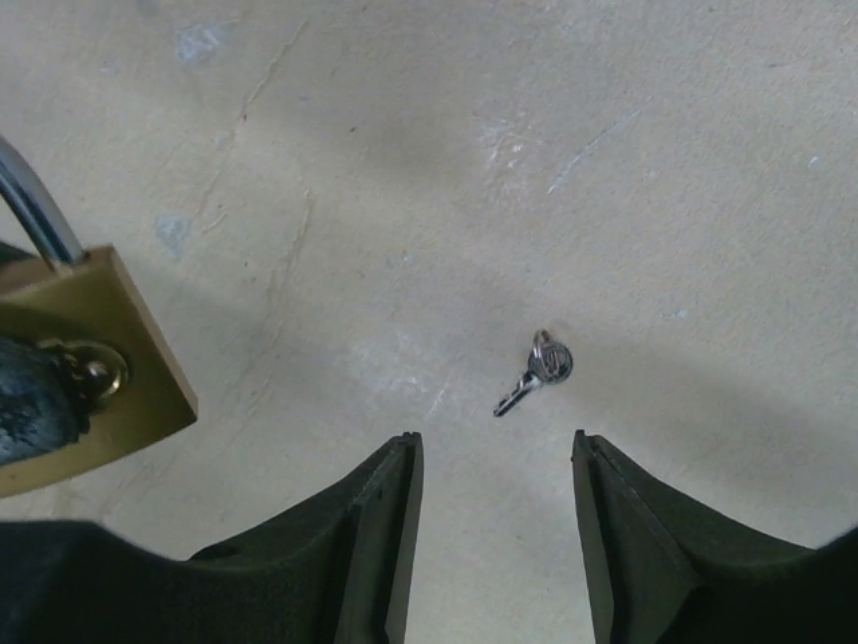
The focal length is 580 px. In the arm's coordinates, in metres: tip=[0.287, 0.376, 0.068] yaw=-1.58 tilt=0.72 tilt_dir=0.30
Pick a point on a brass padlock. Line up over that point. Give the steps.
Brass padlock: at (59, 301)
Where the gripper would land: (539, 387)
Gap right in the image ≈ -0.041 m
Gap up in the image ≈ 0.040 m
Image right, in the arm's axes = (cos(yaw), sin(yaw)) = (cos(-1.58), sin(-1.58)) = (-0.009, -1.000)
Image up, in the arm's axes = (-sin(yaw), cos(yaw)) = (1.000, -0.009)
Move = gap right * image right + gap up * image up = -0.041 * (-0.009, -1.000) + 0.040 * (1.000, -0.009) = (0.040, 0.041) m
New position = tip + move = (0.287, 0.376) + (0.040, 0.041) = (0.327, 0.417) m
Distance to move = sqrt(0.040^2 + 0.041^2) = 0.057 m
Lined up before moving (within 0.02 m)? 0.057 >= 0.02, so no
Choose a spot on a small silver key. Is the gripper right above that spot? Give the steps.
Small silver key: at (548, 361)
Where the gripper would land: (539, 387)
Gap right in the image ≈ 0.004 m
Gap up in the image ≈ 0.009 m
Image right, in the arm's axes = (cos(yaw), sin(yaw)) = (cos(-1.58), sin(-1.58)) = (-0.009, -1.000)
Image up, in the arm's axes = (-sin(yaw), cos(yaw)) = (1.000, -0.009)
Move = gap right * image right + gap up * image up = 0.004 * (-0.009, -1.000) + 0.009 * (1.000, -0.009) = (0.009, -0.004) m
New position = tip + move = (0.287, 0.376) + (0.009, -0.004) = (0.296, 0.372) m
Distance to move = sqrt(0.009^2 + (-0.004)^2) = 0.010 m
Lined up (within 0.02 m)? 0.010 < 0.02, so yes
